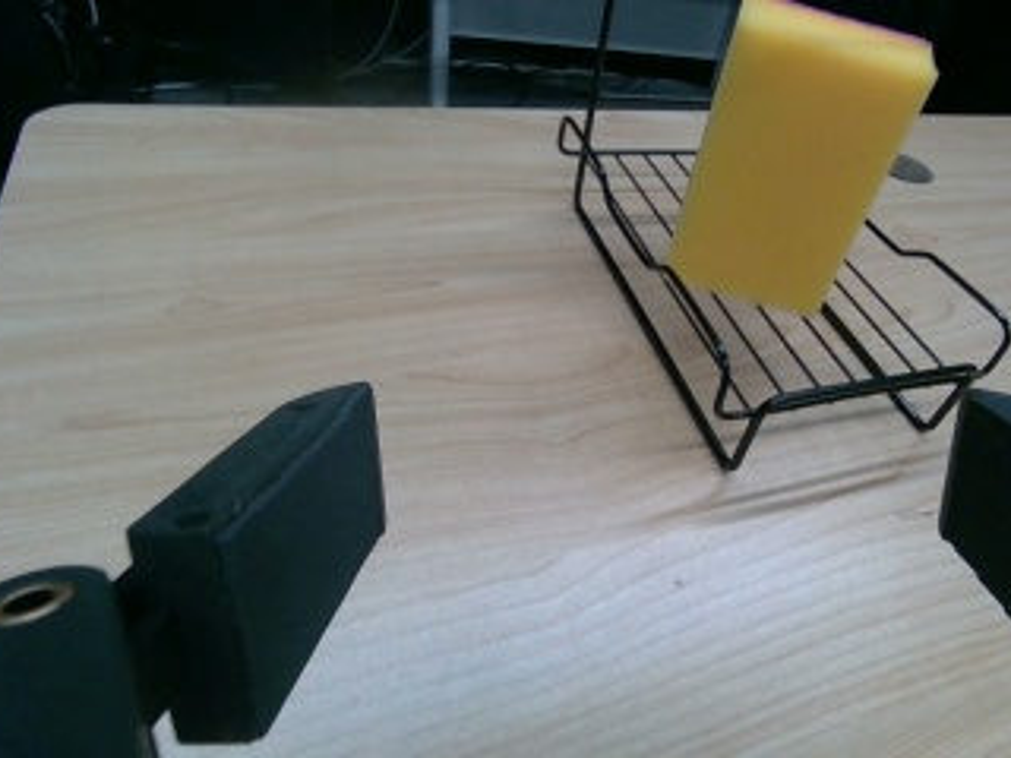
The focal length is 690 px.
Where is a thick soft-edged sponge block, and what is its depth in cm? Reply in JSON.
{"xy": [826, 80], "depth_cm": 23.3}
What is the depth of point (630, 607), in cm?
22.8
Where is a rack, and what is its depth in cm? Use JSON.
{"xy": [756, 361], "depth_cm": 32.9}
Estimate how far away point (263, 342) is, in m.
0.278
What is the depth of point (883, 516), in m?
0.276
